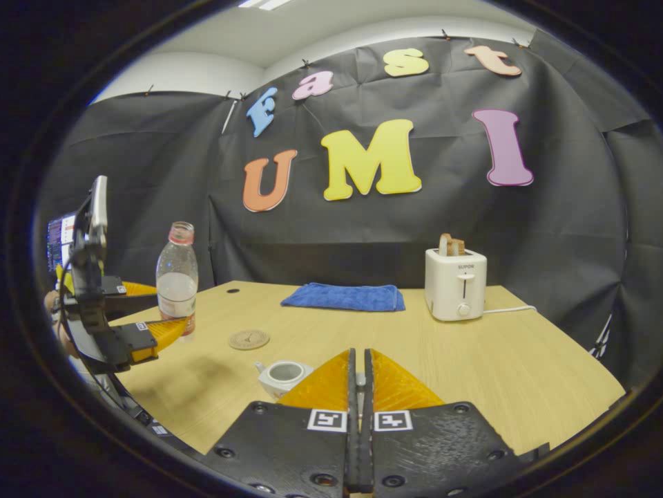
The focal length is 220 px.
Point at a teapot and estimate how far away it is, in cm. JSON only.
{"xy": [286, 375], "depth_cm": 22.6}
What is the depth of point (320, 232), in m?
0.797
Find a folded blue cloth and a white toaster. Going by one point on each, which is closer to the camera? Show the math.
Folded blue cloth: pixel (344, 296), depth: about 63.8 cm
White toaster: pixel (455, 283), depth: about 43.5 cm
Compare the depths: 43.5 < 63.8
Answer: white toaster
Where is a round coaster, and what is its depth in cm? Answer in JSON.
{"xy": [249, 339], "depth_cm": 38.9}
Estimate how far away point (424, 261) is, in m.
0.683
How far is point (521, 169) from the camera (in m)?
0.477
